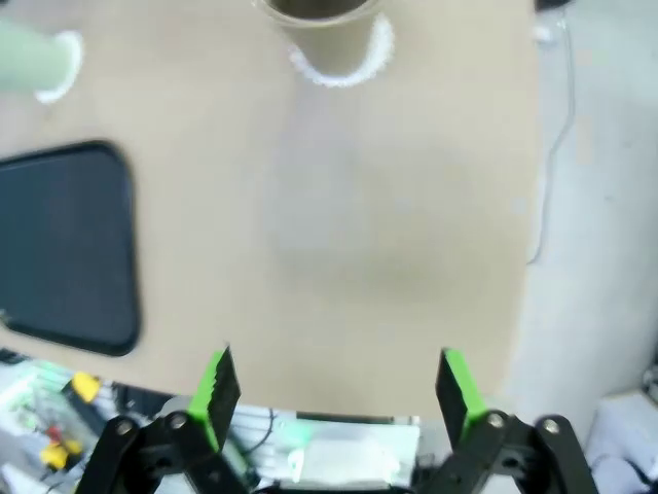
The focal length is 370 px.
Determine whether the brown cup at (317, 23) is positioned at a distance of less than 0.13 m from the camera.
nope

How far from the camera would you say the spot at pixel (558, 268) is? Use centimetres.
Approximately 118.7 cm.

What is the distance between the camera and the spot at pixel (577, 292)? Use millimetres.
Its depth is about 1196 mm.

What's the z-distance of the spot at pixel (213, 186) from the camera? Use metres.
The spot at pixel (213, 186) sits about 0.364 m away.

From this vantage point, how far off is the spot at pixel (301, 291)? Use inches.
About 15.0 in from the camera.

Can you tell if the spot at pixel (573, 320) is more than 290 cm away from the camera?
nope

